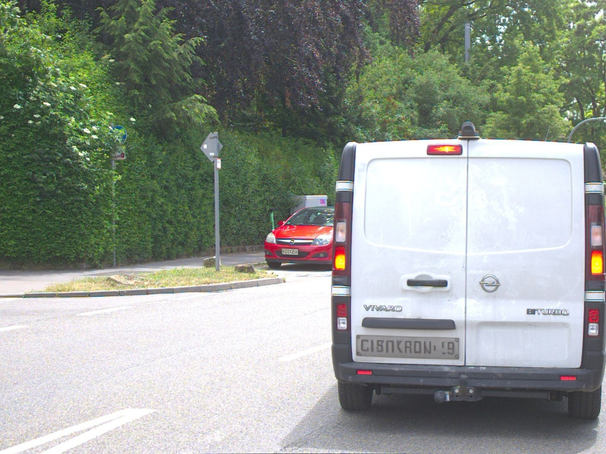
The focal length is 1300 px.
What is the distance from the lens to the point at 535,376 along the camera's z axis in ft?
27.1

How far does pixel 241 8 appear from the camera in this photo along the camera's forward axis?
31842 mm

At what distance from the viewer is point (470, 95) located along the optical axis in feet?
161

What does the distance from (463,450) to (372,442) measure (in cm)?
61

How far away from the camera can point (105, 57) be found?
99.2 ft

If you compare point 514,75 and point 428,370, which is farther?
point 514,75

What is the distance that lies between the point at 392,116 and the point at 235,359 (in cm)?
3237

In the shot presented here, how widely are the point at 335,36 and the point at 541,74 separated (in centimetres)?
1233

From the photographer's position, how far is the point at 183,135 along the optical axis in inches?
1235

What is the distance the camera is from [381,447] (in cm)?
822

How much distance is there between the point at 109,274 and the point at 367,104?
19.5 meters

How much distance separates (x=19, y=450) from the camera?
7803 millimetres

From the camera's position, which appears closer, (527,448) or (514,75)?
(527,448)

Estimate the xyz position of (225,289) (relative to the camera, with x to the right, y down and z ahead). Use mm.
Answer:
(-1363, 1108, 23004)

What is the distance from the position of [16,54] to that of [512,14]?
145ft

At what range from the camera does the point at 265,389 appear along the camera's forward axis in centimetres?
1032

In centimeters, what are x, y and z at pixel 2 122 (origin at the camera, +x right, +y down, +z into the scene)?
(-607, -210, 2616)

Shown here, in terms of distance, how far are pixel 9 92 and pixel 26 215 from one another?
8.27 ft

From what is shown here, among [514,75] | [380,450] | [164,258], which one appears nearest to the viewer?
[380,450]

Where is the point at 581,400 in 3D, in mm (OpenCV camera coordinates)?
(1759, 1087, 8209)

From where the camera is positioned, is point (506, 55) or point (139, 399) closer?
point (139, 399)

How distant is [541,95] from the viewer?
48.2 metres

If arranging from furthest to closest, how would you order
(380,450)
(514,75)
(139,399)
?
(514,75) > (139,399) > (380,450)
